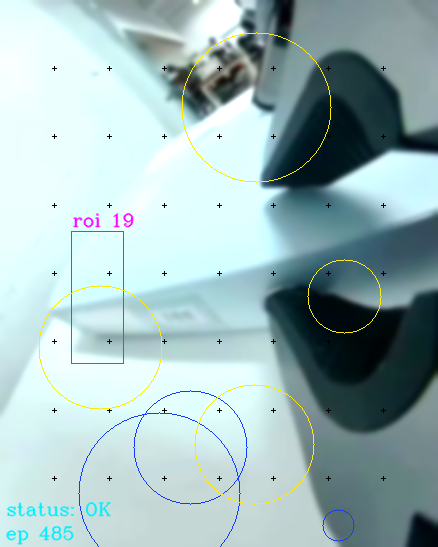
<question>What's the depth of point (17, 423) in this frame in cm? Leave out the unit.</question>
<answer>24.9</answer>
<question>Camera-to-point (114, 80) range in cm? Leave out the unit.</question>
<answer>95.6</answer>
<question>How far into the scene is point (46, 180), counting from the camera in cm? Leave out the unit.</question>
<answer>52.8</answer>
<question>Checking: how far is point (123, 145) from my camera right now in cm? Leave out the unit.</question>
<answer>88.4</answer>
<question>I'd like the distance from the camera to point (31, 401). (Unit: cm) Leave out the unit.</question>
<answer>26.9</answer>
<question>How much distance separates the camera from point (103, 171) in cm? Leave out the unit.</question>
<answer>74.4</answer>
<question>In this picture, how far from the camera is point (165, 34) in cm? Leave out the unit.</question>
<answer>322.1</answer>
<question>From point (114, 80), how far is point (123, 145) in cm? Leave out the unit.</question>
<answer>54.0</answer>
